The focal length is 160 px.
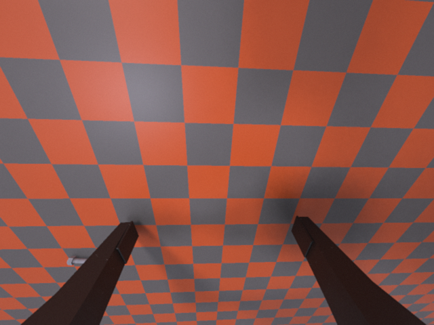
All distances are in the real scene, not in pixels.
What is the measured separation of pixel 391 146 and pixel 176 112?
10.4 centimetres

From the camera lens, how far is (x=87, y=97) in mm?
62

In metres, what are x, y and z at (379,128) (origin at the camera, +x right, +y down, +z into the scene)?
(0.075, -0.016, 0.074)

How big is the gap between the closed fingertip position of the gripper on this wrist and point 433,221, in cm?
14.7

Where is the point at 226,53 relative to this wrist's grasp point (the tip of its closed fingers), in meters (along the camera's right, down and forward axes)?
(0.004, -0.078, -0.038)

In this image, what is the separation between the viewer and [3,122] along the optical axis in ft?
0.215

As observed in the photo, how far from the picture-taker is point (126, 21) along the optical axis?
52mm

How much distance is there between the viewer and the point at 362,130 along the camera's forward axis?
2.90 inches

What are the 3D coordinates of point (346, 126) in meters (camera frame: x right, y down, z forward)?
(0.059, -0.016, 0.073)

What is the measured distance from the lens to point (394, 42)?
0.058 meters

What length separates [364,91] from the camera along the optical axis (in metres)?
0.065

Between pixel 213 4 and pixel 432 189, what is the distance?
0.493 ft

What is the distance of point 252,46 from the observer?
0.057m

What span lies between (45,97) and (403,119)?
15.1 cm

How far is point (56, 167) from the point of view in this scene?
76 millimetres

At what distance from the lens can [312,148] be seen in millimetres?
77

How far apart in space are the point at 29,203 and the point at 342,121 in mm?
164

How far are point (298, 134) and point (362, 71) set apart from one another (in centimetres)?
3.2

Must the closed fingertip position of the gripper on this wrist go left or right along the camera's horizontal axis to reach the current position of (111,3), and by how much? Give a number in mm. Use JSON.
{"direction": "left", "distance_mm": 32}

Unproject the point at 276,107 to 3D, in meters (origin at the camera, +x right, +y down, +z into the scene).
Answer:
(0.025, -0.023, 0.067)

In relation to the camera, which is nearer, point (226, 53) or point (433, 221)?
point (226, 53)

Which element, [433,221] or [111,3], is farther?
[433,221]
